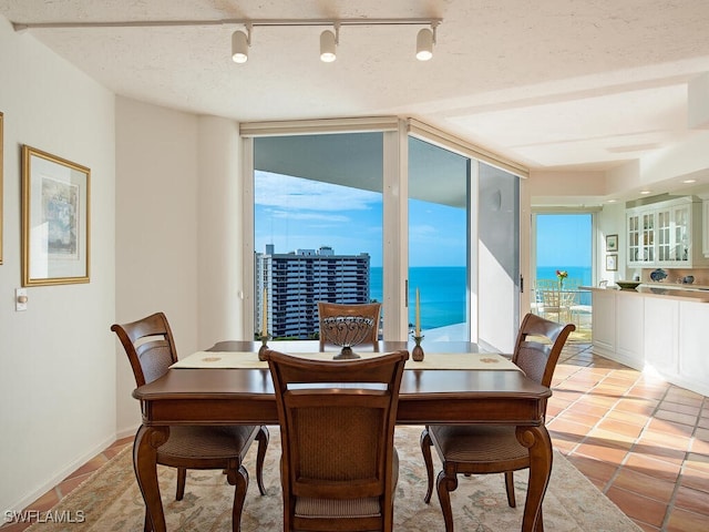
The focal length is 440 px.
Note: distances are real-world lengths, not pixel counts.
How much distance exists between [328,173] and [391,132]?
67 centimetres

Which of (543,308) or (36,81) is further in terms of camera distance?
(543,308)

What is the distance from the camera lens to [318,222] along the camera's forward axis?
12.9 feet

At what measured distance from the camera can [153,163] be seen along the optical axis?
3250 mm

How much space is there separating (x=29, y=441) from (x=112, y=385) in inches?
30.8

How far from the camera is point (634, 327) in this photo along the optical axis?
197 inches

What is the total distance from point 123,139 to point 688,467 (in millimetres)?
4245

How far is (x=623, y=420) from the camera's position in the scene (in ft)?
11.0

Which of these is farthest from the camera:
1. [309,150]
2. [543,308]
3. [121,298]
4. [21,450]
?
[543,308]

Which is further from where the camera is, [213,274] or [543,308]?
[543,308]

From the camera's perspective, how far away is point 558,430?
316 cm

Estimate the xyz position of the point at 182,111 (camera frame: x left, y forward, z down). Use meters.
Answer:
(1.35, 3.41, -1.21)

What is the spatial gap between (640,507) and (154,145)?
3.77 metres

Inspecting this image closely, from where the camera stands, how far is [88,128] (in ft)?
9.14

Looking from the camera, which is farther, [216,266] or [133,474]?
[216,266]

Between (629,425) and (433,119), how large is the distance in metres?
2.84

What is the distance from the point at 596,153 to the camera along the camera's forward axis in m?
4.98

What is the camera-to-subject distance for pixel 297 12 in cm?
211

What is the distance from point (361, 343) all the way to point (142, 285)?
1.72 m

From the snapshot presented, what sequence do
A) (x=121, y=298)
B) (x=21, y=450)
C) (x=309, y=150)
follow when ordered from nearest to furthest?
1. (x=21, y=450)
2. (x=121, y=298)
3. (x=309, y=150)

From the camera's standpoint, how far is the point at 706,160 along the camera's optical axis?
4270 millimetres

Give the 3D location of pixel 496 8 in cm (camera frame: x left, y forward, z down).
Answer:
(-67, 205, -121)

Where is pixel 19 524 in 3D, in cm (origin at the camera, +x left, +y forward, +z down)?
(156, 203, 121)
